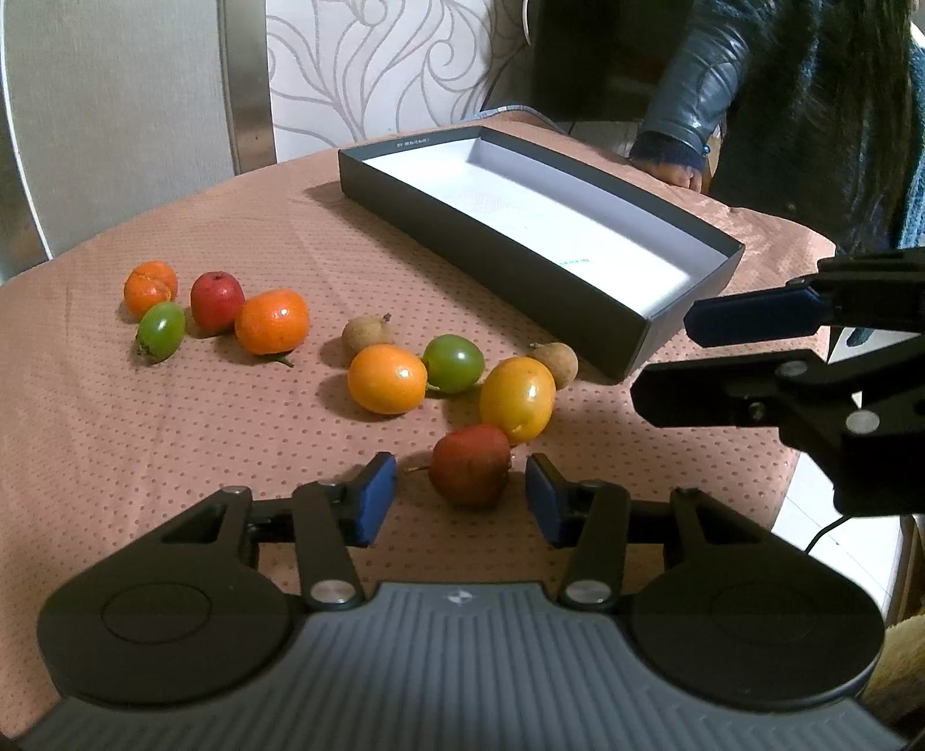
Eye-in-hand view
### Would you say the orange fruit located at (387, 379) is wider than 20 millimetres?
Yes.

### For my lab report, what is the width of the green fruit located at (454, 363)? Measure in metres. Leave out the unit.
0.026

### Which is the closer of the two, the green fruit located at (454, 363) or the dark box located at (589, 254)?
green fruit

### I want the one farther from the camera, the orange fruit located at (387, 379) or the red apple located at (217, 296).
red apple

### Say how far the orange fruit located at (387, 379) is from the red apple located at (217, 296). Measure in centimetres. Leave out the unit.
11.7

